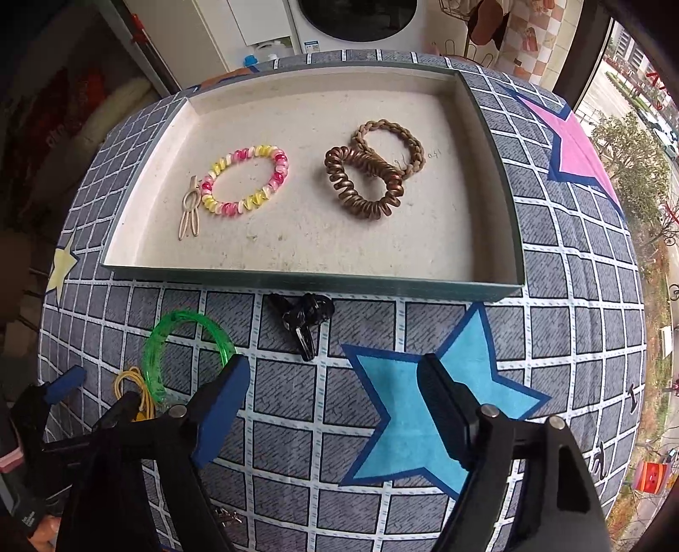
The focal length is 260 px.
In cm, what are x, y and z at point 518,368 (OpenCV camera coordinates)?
(11.3, 4.8, 12.4)

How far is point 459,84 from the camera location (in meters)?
0.156

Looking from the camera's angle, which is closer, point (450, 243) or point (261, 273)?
point (261, 273)

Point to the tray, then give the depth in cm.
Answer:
[296,282], 13.1 cm

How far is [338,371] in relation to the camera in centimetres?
14.0

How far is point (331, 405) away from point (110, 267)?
7.43 inches

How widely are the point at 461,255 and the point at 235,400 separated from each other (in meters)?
0.143

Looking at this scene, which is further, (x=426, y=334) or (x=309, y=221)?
(x=309, y=221)

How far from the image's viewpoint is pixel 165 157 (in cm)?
19.9

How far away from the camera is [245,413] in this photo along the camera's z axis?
0.140m

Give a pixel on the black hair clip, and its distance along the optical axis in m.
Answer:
(304,325), 0.136 m

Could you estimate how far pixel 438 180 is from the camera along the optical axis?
6.24 inches

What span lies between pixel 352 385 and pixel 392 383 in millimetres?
22

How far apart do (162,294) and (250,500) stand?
161 mm

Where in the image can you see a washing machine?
(356,18)

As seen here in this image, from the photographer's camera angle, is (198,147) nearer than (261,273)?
No

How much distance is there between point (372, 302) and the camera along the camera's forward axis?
0.148m

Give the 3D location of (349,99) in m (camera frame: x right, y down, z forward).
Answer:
(0.016, -0.176, 0.194)

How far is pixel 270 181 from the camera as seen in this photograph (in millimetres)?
165

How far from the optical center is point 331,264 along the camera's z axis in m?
0.154
